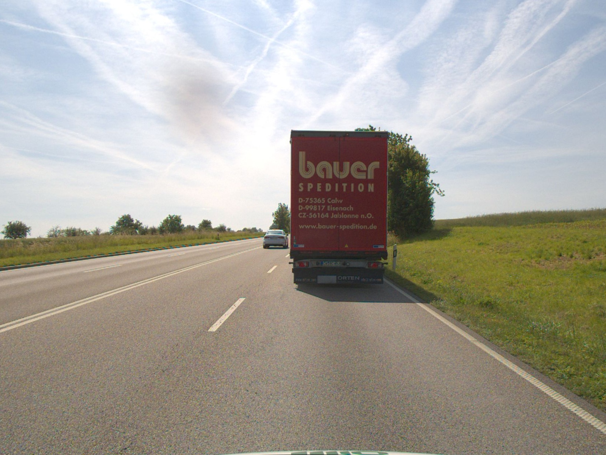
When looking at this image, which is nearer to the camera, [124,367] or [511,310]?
[124,367]

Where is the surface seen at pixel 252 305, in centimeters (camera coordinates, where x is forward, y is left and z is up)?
(1205, 100, -147)

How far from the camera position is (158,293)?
14.3 meters

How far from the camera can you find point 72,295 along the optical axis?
14.1 meters

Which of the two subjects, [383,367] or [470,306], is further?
[470,306]

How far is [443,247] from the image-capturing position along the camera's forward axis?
3374 centimetres

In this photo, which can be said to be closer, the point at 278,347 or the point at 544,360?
the point at 544,360

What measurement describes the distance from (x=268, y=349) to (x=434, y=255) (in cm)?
2292

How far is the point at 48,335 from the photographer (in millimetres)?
8744

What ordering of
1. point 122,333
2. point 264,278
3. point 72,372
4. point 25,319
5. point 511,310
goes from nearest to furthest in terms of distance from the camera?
point 72,372, point 122,333, point 25,319, point 511,310, point 264,278

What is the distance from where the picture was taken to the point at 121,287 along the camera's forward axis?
51.2 feet

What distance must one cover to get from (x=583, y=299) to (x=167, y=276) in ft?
39.0

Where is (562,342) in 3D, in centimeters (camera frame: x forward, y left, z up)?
(825, -350, -148)

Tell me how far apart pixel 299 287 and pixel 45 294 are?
613cm

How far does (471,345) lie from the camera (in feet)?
26.8

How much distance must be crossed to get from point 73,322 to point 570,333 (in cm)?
765

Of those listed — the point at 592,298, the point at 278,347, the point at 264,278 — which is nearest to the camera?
the point at 278,347

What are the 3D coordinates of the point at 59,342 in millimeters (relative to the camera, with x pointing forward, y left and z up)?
(8152, 3231, -1453)

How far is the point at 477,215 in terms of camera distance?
240 ft

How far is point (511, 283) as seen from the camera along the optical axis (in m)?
17.7

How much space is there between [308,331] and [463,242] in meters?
29.6

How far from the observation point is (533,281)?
17.5 metres

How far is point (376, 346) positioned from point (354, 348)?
1.11 ft
